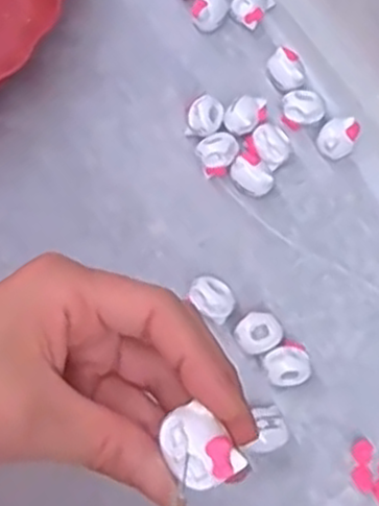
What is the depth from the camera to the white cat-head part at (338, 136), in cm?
45.2
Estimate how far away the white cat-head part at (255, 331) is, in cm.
41.1
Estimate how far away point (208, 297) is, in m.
0.411
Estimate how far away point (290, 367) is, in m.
0.398
